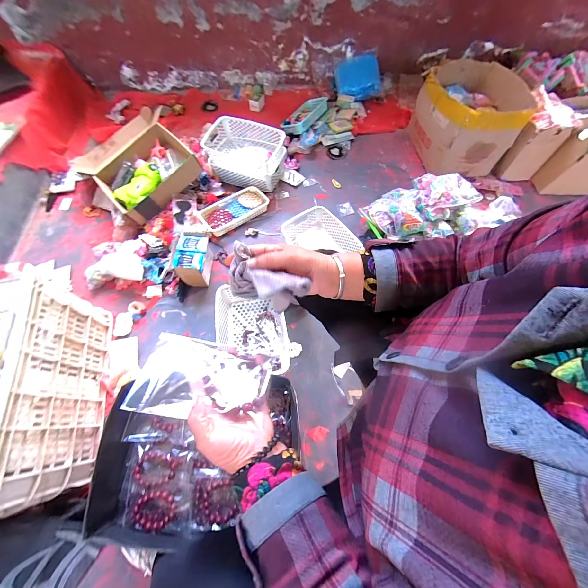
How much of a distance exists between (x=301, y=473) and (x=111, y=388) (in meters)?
0.696

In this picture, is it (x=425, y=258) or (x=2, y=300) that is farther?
(x=2, y=300)

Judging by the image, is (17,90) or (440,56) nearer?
(17,90)

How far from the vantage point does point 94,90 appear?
1400 mm

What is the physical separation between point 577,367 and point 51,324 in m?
0.872

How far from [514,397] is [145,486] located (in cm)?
71.2

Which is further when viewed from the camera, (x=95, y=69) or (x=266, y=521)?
(x=95, y=69)

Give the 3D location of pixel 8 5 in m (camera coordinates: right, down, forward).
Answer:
(-1.272, -1.285, 1.142)

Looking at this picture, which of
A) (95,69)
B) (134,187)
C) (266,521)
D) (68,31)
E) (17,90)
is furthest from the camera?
(95,69)

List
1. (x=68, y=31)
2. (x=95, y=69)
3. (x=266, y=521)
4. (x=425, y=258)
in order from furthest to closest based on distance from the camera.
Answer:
(x=95, y=69) > (x=68, y=31) > (x=425, y=258) > (x=266, y=521)

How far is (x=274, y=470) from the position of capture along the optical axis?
0.279m

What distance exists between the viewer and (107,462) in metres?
0.560

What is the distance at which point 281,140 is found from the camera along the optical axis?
1.033 m

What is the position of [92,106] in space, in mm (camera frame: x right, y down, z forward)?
(-1085, -1012, 1382)

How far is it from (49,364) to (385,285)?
0.749m

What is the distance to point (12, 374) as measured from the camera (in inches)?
19.69

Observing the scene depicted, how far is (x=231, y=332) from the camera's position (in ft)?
2.716

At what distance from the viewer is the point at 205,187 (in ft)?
3.530

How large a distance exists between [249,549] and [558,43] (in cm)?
241.4

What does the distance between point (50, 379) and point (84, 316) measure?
19.5 cm

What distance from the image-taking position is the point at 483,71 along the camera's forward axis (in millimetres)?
1069

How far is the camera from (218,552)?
34.8cm

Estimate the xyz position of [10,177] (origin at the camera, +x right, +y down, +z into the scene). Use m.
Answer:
(-1.103, -0.453, 0.999)
